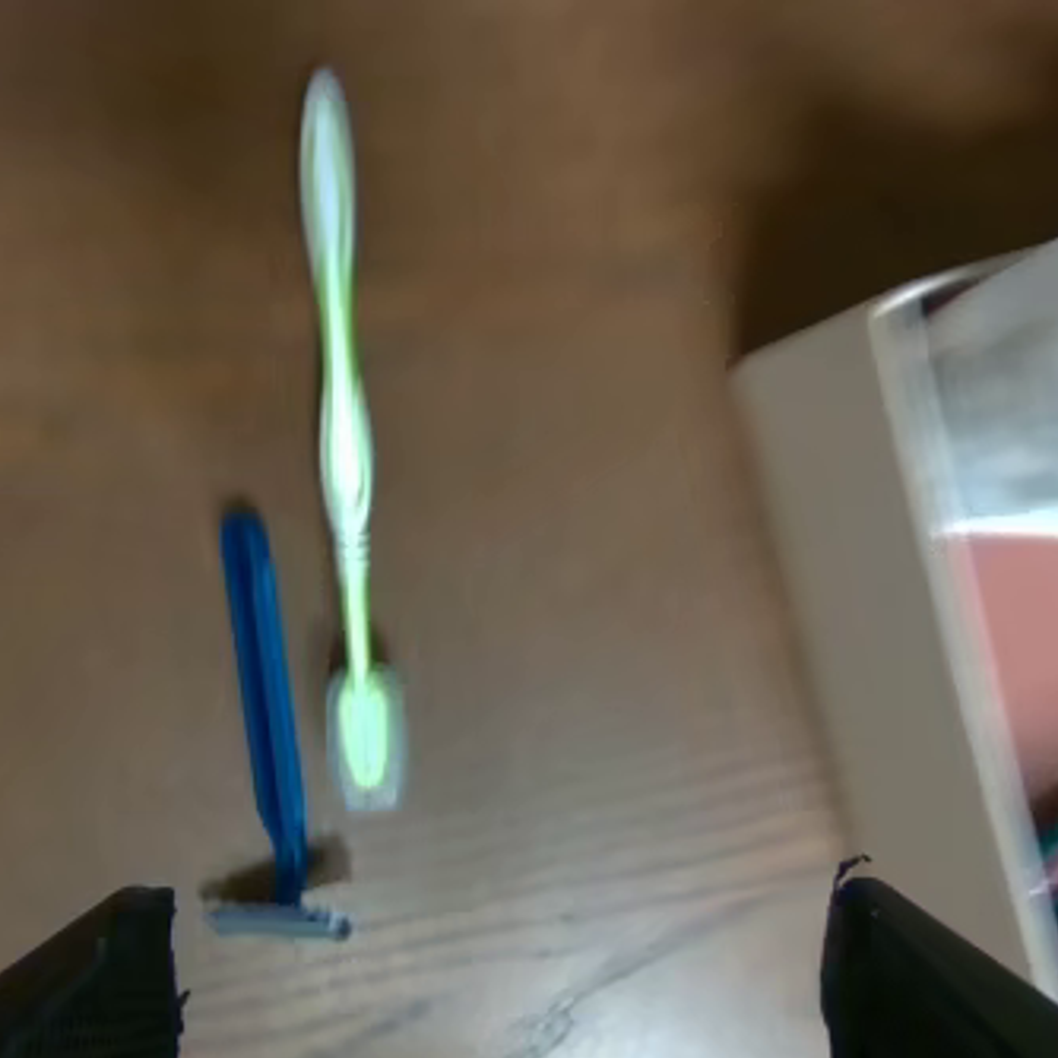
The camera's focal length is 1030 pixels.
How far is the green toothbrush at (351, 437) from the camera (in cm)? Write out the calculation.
Physical size ≈ 20.3 cm
Endpoints: (335, 76), (369, 807)
Apparent size = √((369 − 335)² + (807 − 76)²) = 732 px
Depth = focal length × physical size ÷ apparent size = 1030 × 20.3 ÷ 732 = 28.6 cm
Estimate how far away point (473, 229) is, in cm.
28.8
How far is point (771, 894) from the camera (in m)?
0.304
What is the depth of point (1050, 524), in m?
0.190
